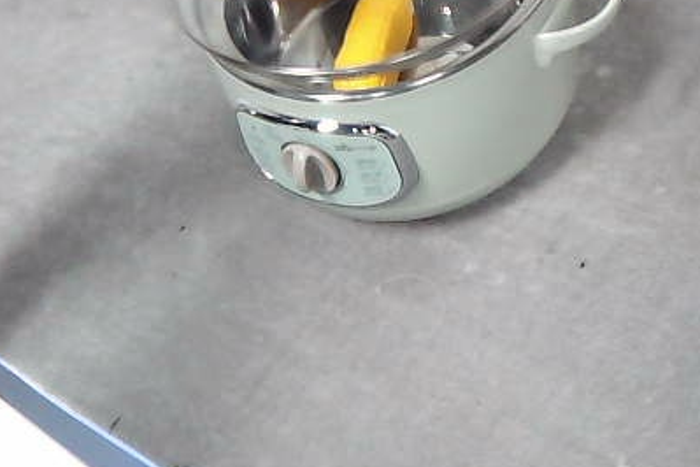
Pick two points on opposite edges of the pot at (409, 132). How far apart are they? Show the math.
True span ≈ 22.5 cm
Edges: (216, 69), (578, 69)
Apparent span = 578 - 216 = 362 px
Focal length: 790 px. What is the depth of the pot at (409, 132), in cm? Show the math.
Distance from the camera = focal length × true span / apparent span = 790 × 22.5 / 362 = 49.1 cm
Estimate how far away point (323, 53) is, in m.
0.59
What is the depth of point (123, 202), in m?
0.61
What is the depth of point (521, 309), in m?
0.51
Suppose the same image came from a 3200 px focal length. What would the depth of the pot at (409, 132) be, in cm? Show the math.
Distance from the camera = focal length × true span / apparent span = 3200 × 22.5 / 362 = 198.9 cm
